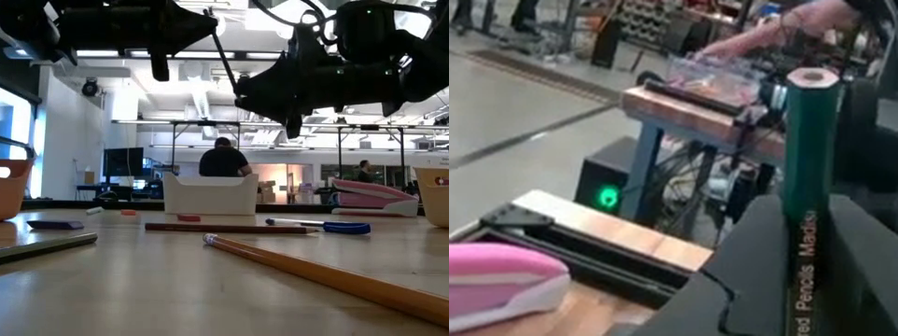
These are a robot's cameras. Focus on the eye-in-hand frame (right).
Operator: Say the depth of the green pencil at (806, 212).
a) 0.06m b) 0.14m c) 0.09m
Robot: c)
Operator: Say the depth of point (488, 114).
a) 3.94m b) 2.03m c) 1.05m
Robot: a)
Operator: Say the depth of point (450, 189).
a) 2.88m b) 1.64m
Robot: a)
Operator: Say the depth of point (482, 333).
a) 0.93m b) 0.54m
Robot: b)
